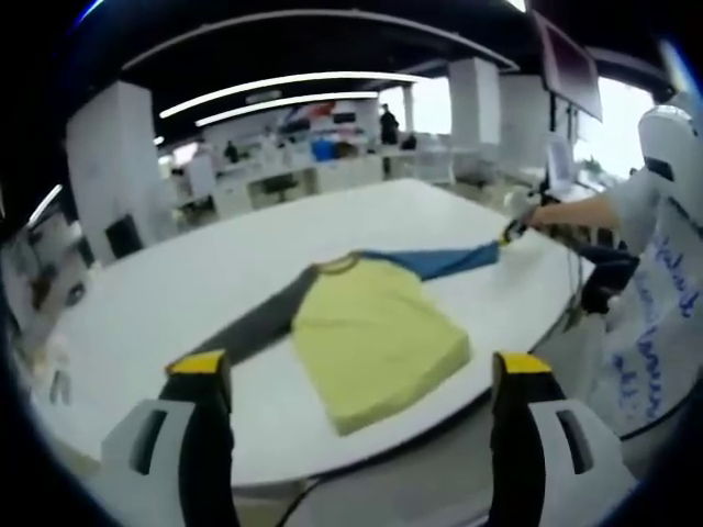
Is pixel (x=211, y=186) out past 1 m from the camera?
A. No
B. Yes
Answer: B
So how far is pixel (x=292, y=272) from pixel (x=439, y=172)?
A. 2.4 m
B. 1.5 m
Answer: A
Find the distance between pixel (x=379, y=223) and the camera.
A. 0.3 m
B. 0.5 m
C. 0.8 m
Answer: C
